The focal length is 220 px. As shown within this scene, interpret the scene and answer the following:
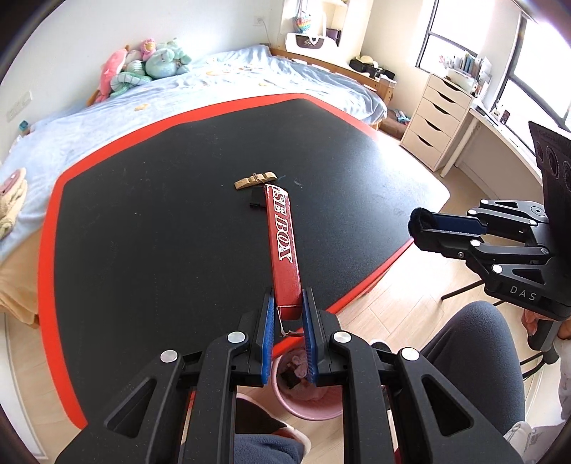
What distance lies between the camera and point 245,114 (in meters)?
0.423

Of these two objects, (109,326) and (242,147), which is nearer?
(109,326)

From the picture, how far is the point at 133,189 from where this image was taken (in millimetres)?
266

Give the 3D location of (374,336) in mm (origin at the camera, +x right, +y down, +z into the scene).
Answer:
(288, 315, 647)

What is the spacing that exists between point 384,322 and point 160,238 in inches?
28.36

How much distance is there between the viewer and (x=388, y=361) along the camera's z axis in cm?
7.0

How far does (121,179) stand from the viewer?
277mm

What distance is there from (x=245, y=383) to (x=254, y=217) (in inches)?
8.37

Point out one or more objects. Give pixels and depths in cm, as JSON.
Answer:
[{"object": "black table", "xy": [161, 232], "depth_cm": 23.3}, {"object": "long flat red box", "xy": [283, 243], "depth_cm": 12.4}]

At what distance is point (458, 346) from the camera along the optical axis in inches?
8.64

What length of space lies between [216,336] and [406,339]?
0.722 metres

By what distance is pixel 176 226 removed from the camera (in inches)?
9.48

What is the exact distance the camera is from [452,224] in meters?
0.139

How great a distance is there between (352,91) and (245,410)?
1.249 metres

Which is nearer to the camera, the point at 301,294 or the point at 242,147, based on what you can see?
the point at 301,294

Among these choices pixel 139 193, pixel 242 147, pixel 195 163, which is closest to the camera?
pixel 139 193

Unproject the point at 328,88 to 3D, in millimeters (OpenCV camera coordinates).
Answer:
(179, -688, 798)

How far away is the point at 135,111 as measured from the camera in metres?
0.571
